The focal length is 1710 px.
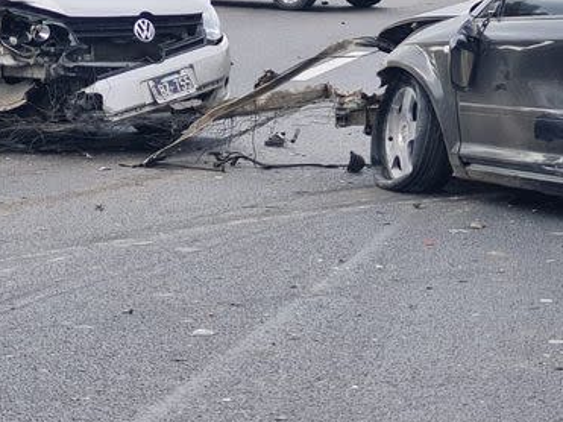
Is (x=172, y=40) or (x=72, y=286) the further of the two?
(x=172, y=40)

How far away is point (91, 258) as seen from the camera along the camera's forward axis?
7.59 m

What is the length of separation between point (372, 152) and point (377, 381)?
12.8ft

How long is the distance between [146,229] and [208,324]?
186 cm

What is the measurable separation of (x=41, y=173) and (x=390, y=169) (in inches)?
82.2

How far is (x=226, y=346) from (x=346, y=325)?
547 millimetres

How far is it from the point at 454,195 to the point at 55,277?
2759 mm

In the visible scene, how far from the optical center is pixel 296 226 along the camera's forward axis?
8329 millimetres

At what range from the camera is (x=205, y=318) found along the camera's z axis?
654 cm

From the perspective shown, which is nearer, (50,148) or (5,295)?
(5,295)

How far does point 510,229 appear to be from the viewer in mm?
8282

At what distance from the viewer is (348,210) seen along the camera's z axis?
8811 mm

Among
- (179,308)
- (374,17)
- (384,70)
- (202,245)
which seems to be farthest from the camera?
(374,17)

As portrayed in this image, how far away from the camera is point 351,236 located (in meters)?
8.13

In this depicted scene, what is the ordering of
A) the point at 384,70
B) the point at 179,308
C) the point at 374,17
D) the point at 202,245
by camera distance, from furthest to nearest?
the point at 374,17 → the point at 384,70 → the point at 202,245 → the point at 179,308

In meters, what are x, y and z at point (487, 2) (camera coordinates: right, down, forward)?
(1.07, -1.08, 8.87)

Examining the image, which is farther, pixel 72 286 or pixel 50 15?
pixel 50 15

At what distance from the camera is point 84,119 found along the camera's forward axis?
10.2 m

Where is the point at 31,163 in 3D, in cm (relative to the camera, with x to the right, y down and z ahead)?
(-152, -29, 1035)

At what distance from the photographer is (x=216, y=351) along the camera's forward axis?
6084 mm

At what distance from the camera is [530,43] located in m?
8.44

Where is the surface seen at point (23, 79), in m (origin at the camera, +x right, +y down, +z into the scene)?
(-1.56, -0.79, 10.31)

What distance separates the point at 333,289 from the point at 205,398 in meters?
1.61
